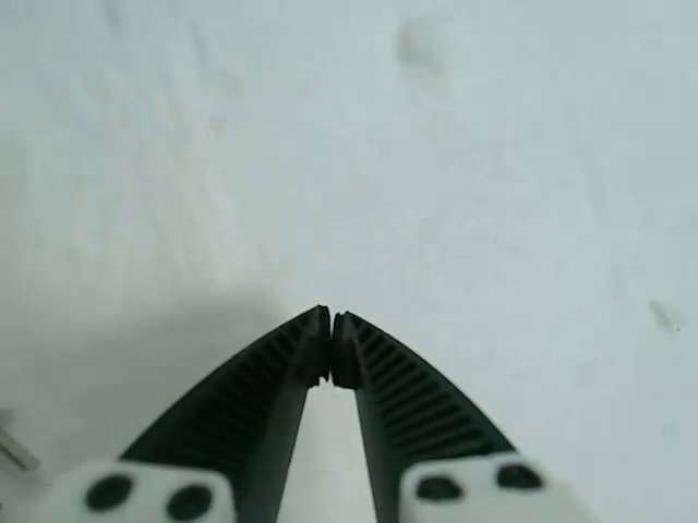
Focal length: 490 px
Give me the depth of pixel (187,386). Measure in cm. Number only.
14.2
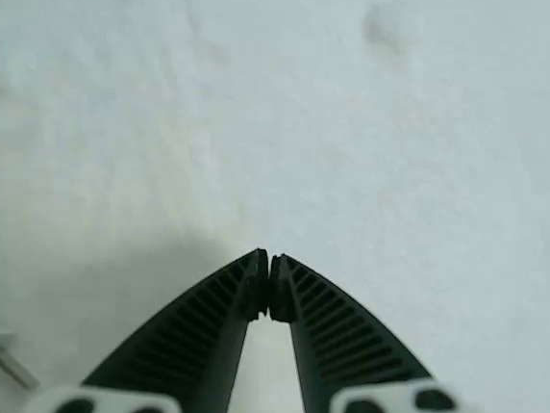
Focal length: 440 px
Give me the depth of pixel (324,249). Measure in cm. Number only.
15.3
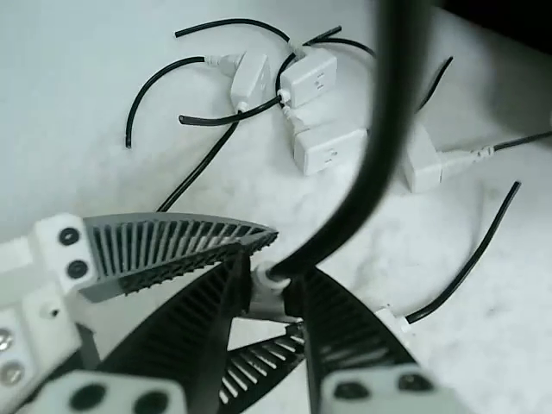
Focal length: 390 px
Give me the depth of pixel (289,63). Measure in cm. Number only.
35.6
